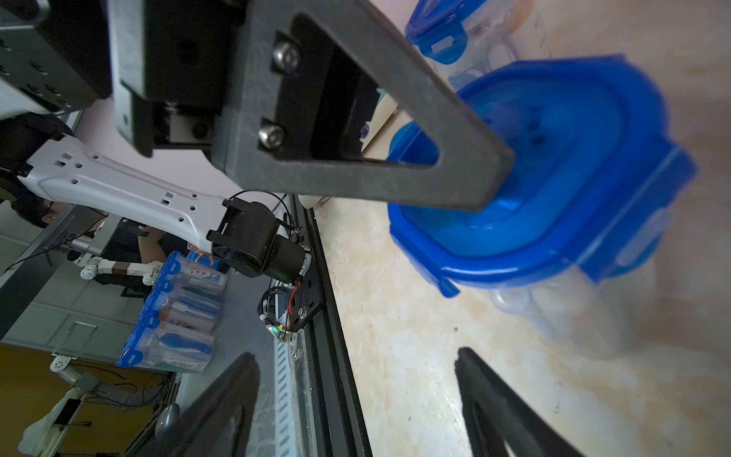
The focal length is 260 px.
So how far away from us is point (197, 230) in this picture?
Answer:
Point (197, 230) has a depth from the camera of 32.7 centimeters.
So how far away from us is point (498, 342) in this picture?
Answer:
Point (498, 342) has a depth from the camera of 19.3 centimeters.
So how far away from us is point (167, 282) in this picture?
Answer:
Point (167, 282) has a depth from the camera of 58.4 centimeters.
So how far away from us is point (68, 239) in this picture?
Answer:
Point (68, 239) has a depth from the camera of 67.3 centimeters.
So how far away from us is point (424, 87) in this picture?
Answer:
Point (424, 87) has a depth from the camera of 6.3 centimeters.
So how far away from us is point (549, 355) in this picture?
Answer:
Point (549, 355) has a depth from the camera of 17.0 centimeters.
